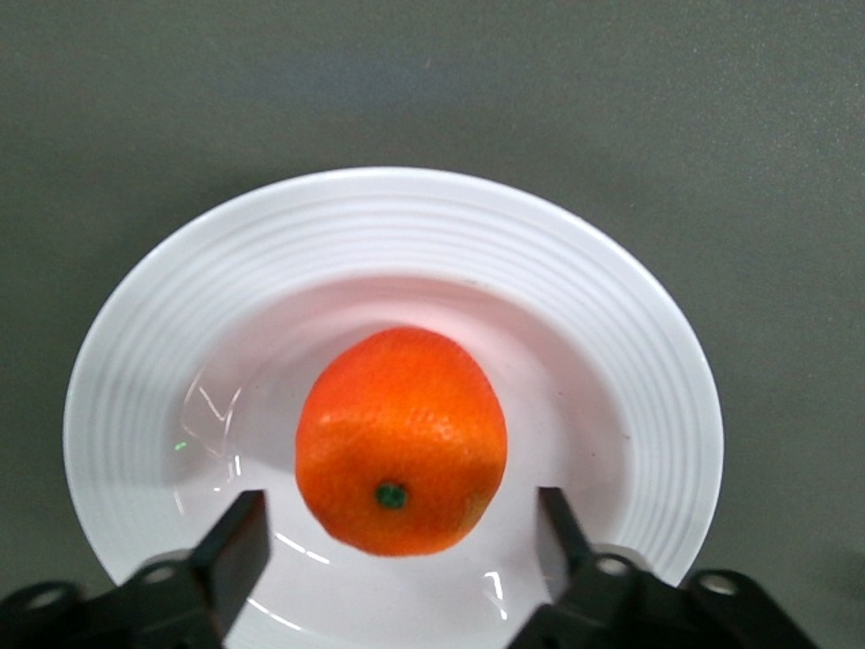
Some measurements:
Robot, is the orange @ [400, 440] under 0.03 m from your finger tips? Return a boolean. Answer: false
